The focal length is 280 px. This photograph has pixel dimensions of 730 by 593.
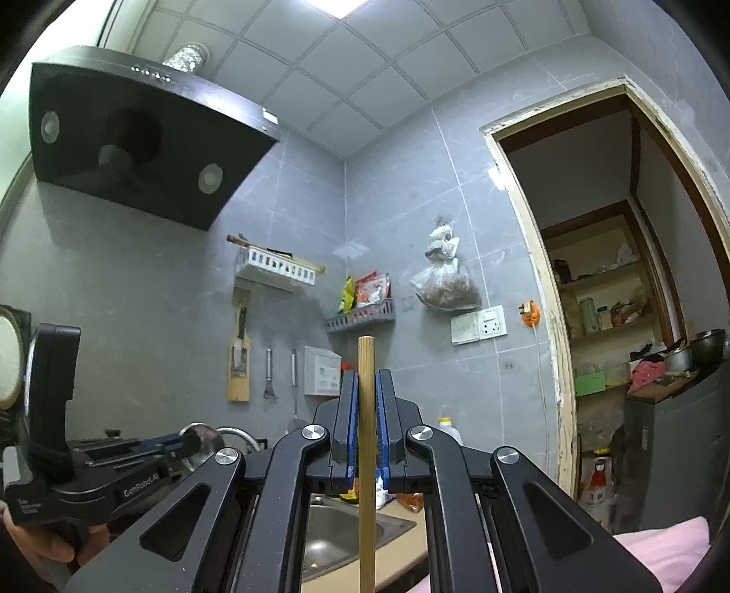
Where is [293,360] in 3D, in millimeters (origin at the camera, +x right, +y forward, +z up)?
(-235, 923, -190)

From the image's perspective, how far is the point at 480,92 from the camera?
2.928 ft

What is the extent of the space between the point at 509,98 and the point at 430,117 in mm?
397

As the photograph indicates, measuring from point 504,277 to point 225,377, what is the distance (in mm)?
865

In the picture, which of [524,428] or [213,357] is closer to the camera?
[524,428]

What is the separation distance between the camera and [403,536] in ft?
1.471

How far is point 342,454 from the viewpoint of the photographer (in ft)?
0.237

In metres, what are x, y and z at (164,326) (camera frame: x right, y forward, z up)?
(-0.547, 0.634, -0.061)

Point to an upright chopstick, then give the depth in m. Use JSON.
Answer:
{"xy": [366, 411], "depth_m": 0.109}

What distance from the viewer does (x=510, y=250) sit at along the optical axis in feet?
2.437

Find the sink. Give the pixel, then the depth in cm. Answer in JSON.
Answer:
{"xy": [338, 529], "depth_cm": 59.5}

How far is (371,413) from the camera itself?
0.109m

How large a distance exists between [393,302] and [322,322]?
28.0cm

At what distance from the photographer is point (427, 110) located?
1.084 meters

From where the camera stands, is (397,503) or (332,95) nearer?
(397,503)

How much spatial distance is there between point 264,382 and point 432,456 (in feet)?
2.776

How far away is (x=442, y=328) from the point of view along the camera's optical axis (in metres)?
0.854

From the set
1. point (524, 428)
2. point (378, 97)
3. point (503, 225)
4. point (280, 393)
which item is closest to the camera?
point (524, 428)

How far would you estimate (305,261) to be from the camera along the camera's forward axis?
0.921 metres
